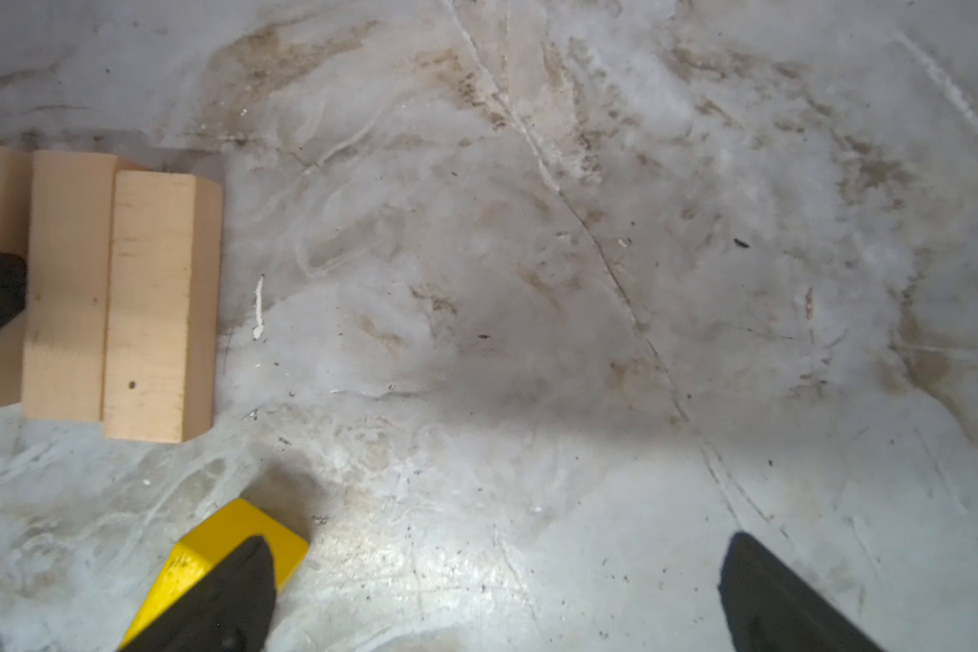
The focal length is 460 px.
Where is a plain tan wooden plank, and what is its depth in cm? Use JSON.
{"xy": [165, 205], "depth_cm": 13.7}
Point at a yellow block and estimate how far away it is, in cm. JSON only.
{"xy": [238, 521], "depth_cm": 14.1}
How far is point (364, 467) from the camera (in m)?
0.151
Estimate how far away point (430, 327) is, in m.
0.150
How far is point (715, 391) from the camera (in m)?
0.149
